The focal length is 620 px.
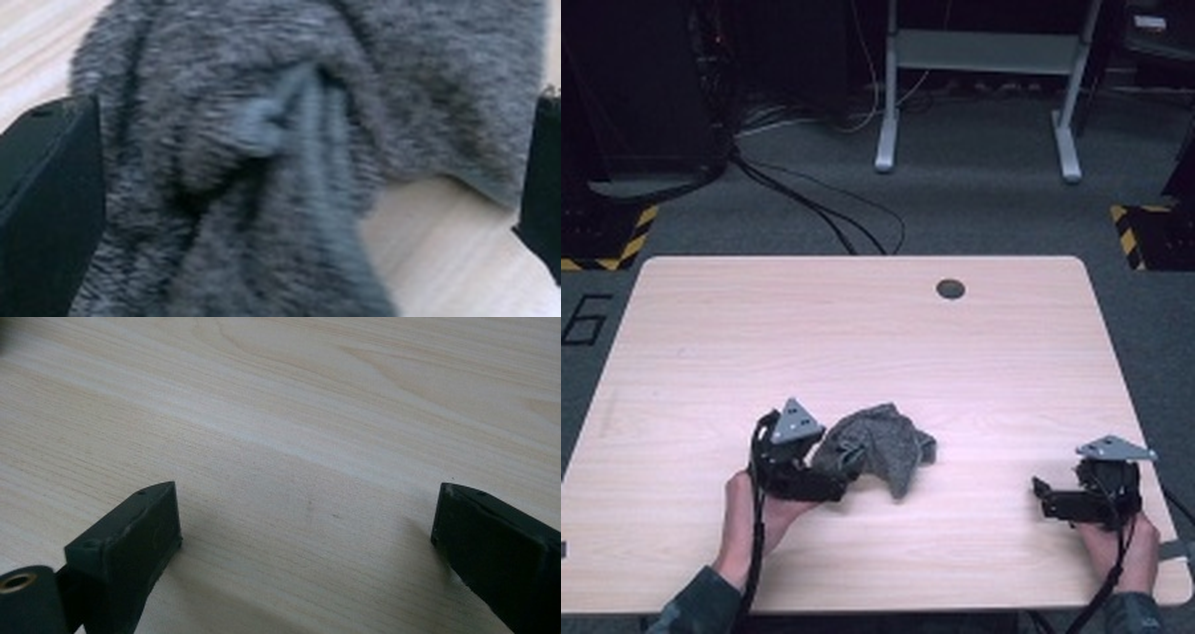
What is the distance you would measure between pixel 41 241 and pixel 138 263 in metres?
0.071

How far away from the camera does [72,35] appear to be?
0.199 meters

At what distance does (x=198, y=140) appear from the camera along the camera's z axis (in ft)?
0.431

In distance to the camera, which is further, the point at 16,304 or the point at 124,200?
the point at 124,200

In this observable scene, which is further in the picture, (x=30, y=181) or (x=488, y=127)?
(x=488, y=127)

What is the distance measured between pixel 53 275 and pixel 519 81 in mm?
138

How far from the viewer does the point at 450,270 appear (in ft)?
0.577

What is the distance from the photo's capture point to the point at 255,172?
132 millimetres

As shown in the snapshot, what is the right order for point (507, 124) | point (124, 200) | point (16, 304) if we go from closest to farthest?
1. point (16, 304)
2. point (124, 200)
3. point (507, 124)

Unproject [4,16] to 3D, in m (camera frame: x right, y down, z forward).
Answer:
(-0.092, -0.047, 0.199)

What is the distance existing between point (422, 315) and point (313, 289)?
0.064m

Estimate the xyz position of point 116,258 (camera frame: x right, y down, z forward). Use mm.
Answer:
(-39, 23, 148)

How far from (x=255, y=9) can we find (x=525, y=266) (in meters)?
0.104

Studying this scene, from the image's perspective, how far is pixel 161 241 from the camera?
14.9 cm

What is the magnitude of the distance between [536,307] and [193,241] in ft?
0.312

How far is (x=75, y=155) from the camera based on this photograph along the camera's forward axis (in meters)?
0.088

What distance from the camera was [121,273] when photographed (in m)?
0.145

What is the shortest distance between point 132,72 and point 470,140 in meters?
0.094

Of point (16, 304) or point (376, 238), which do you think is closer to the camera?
point (16, 304)

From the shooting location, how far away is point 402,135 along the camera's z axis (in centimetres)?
17.2

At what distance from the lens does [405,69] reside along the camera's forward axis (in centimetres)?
16.4

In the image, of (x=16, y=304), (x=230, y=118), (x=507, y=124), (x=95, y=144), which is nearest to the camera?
(x=16, y=304)

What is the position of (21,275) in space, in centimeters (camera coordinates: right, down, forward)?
(-3.0, 1.3, 7.2)
